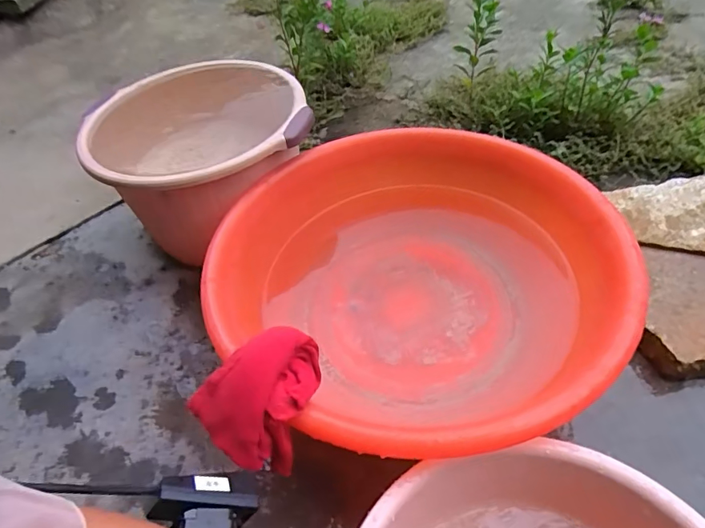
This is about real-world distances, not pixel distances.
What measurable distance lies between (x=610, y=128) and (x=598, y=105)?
0.055m

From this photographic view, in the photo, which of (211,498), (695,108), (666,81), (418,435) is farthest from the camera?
(666,81)

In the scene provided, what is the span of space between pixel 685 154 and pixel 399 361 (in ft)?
2.412

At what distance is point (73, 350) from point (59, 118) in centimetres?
94.9

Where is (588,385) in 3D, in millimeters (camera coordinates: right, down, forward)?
(221, 114, 436)

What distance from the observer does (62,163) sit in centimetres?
127.3

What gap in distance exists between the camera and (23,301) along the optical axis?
2.728 ft

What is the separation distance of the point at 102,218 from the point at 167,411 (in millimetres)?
521

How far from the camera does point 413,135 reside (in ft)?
2.496

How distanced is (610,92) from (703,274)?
18.35 inches

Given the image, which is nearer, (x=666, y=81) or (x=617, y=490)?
(x=617, y=490)

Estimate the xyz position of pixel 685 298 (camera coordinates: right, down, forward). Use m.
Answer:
(0.473, 0.048, 0.663)

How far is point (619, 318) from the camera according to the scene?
48.1 cm

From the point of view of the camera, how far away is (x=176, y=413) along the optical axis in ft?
2.119

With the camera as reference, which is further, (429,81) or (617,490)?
(429,81)

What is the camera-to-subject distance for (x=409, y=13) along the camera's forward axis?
148.7 centimetres

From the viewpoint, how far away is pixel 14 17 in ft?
6.030

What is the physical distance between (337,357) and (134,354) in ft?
1.073

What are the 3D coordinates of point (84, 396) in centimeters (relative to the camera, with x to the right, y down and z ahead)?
(-39.7, 19.6, 67.6)

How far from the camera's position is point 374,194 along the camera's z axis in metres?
0.808

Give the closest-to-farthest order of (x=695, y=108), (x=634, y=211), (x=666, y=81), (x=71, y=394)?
(x=71, y=394)
(x=634, y=211)
(x=695, y=108)
(x=666, y=81)

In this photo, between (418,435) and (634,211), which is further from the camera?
(634,211)

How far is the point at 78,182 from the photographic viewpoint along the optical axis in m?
1.205
